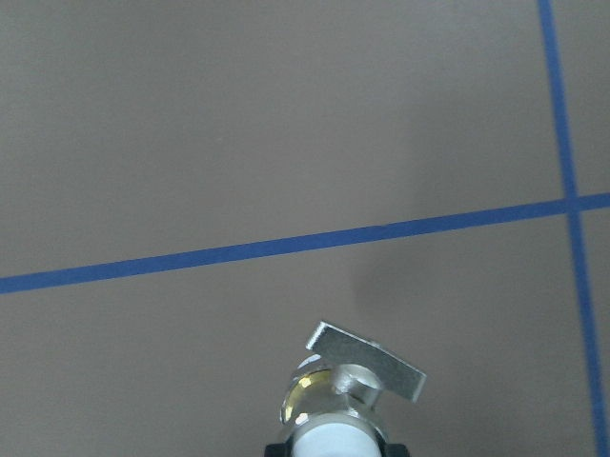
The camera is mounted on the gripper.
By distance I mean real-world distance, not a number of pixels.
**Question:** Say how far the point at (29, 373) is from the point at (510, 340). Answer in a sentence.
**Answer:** The real-world distance between the point at (29, 373) and the point at (510, 340) is approximately 0.326 m.

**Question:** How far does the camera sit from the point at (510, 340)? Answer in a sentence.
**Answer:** The point at (510, 340) appears at a camera distance of 0.316 m.

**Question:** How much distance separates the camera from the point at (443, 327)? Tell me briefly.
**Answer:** The point at (443, 327) sits 0.312 m from the camera.

